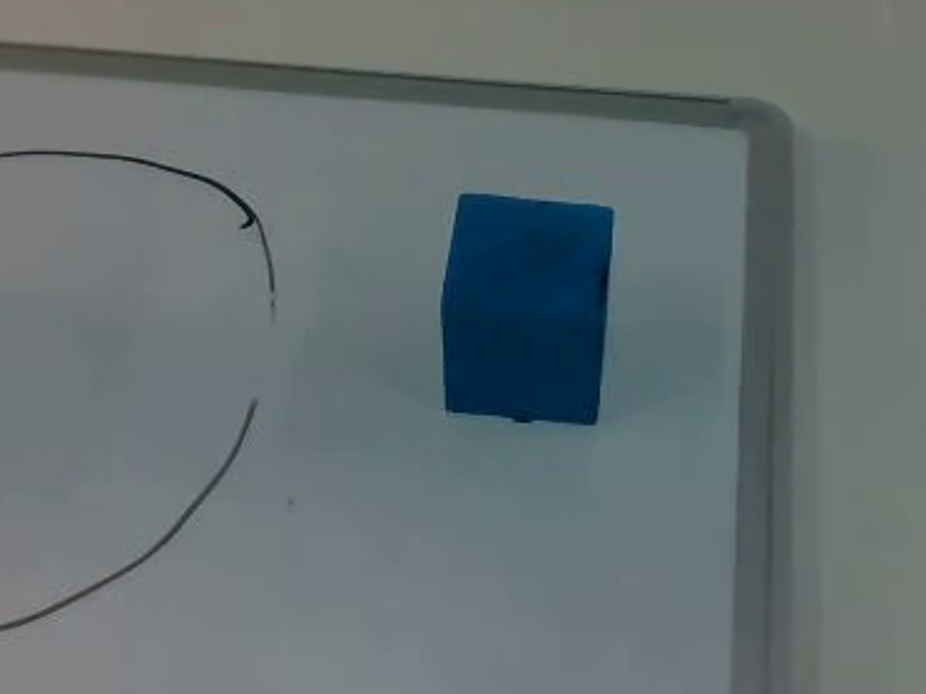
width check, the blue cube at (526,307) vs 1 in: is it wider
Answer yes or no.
Yes.
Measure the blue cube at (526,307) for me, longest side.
around 6.8 cm
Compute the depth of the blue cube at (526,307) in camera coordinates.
Around 44.2 cm.
